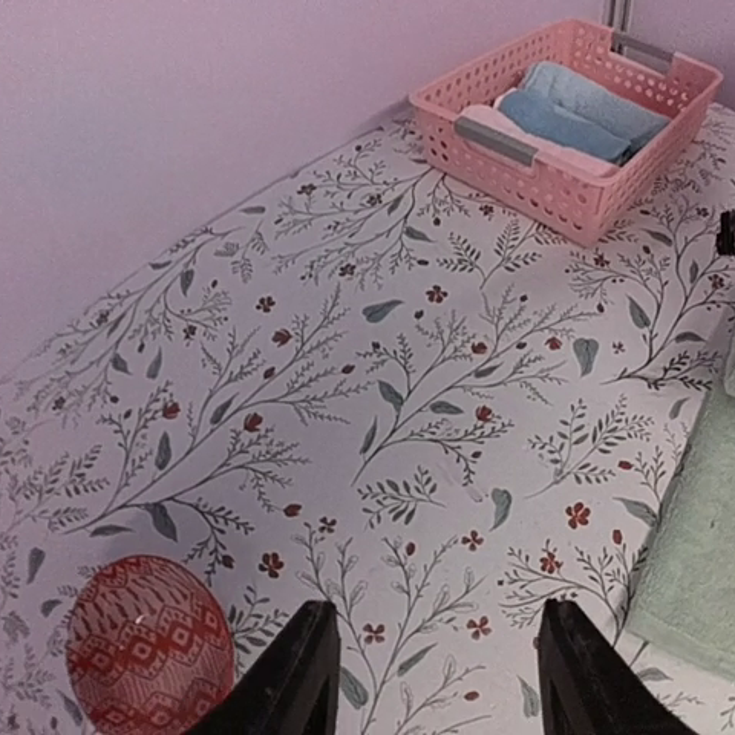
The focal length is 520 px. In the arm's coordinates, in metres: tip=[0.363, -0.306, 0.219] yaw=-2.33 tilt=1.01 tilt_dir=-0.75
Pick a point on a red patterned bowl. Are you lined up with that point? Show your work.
Red patterned bowl: at (152, 651)
Going straight down, the gripper lands at: (451, 645)
Error right in the picture ≈ -0.189 m
Error up in the picture ≈ -0.021 m
Picture right, in the arm's axes = (cos(yaw), sin(yaw)) = (cos(-2.33), sin(-2.33)) = (-0.688, -0.725)
Picture up, in the arm's axes = (-sin(yaw), cos(yaw)) = (0.725, -0.688)
Move = error right · picture right + error up · picture up = -0.189 · (-0.688, -0.725) + (-0.021) · (0.725, -0.688) = (0.115, 0.151) m
Target = tip + move = (0.363, -0.306) + (0.115, 0.151) = (0.478, -0.155) m
Distance to move = √(0.115² + 0.151²) = 0.190 m
Lined up (within 0.02 m)? 0.190 ≥ 0.02, so no
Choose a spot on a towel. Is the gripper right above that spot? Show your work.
Towel: at (726, 590)
Going straight down, the gripper lands at: (451, 645)
Error right in the picture ≈ 0.175 m
Error up in the picture ≈ 0.016 m
Picture right, in the arm's axes = (cos(yaw), sin(yaw)) = (cos(-2.33), sin(-2.33)) = (-0.688, -0.725)
Picture up, in the arm's axes = (-sin(yaw), cos(yaw)) = (0.725, -0.688)
Move = error right · picture right + error up · picture up = 0.175 · (-0.688, -0.725) + 0.016 · (0.725, -0.688) = (-0.109, -0.138) m
Target = tip + move = (0.363, -0.306) + (-0.109, -0.138) = (0.254, -0.444) m
Distance to move = √((-0.109)² + (-0.138)²) = 0.176 m
Lined up (within 0.02 m)? 0.176 ≥ 0.02, so no
